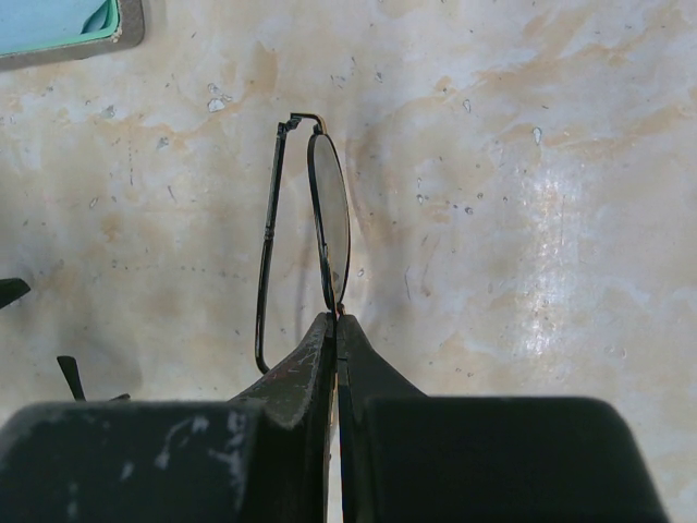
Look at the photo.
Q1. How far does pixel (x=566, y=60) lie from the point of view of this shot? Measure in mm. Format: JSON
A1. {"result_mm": 161}

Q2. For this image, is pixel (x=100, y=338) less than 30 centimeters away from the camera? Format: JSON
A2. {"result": true}

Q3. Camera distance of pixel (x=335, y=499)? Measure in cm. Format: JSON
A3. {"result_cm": 7.6}

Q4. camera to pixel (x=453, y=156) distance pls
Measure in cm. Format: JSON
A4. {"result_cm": 17.7}

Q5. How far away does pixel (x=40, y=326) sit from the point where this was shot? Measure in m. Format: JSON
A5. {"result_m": 0.244}

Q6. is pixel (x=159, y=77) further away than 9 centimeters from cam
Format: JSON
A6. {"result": true}

